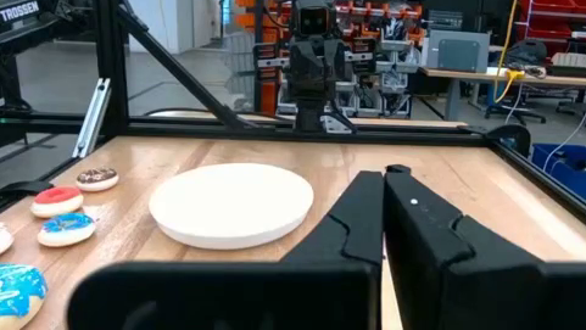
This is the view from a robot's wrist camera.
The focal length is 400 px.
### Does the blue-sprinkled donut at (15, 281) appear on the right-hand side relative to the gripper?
No

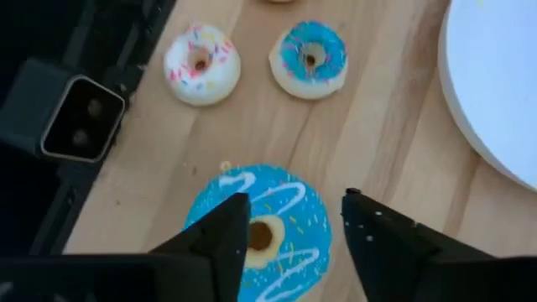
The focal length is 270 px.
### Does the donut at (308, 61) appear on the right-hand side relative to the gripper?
Yes

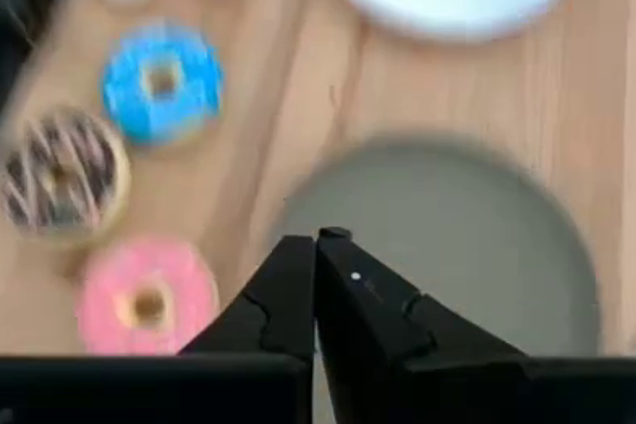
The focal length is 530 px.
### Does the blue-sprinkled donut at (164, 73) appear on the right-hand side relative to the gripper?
No

